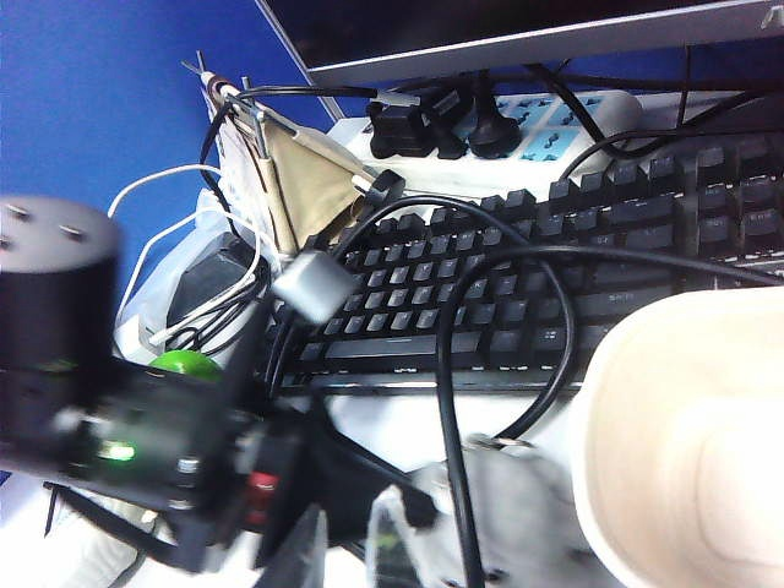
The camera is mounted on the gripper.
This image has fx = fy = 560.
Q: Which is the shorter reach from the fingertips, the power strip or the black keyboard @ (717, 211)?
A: the black keyboard
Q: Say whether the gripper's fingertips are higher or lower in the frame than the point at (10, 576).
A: higher
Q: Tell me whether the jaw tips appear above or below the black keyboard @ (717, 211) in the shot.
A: below
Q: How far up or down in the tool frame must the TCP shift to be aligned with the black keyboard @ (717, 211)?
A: down: 2.8 cm
